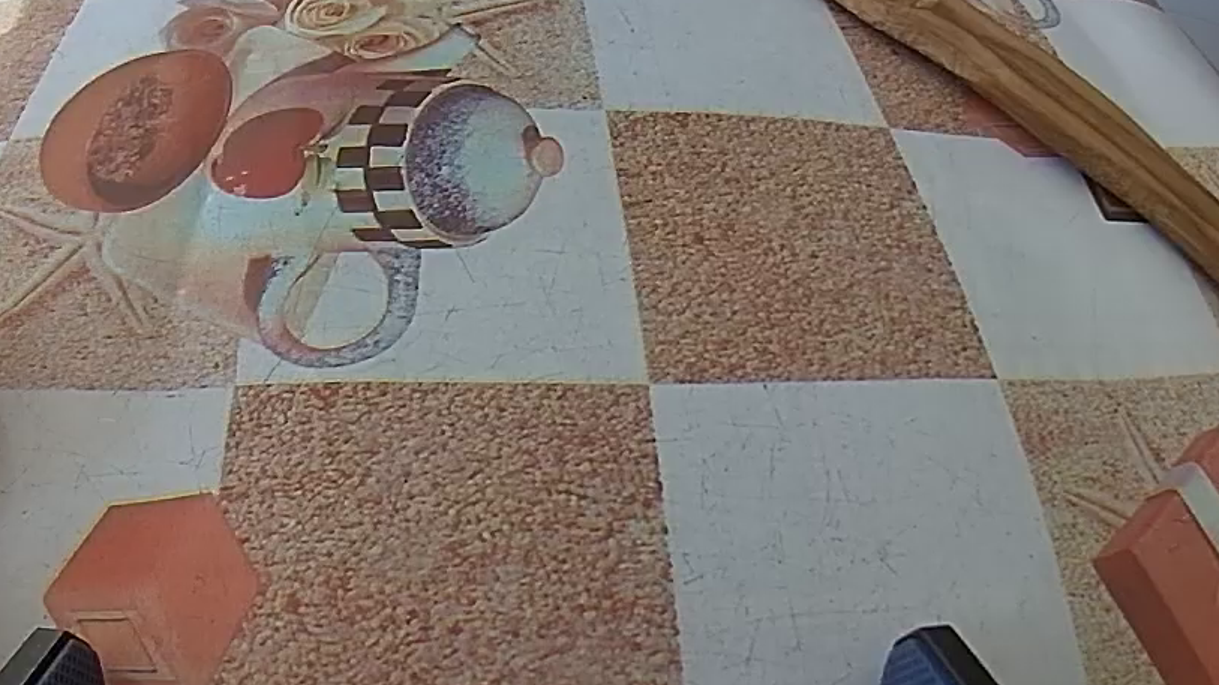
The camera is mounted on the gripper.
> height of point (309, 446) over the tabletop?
0.0 centimetres
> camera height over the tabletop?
11.5 centimetres
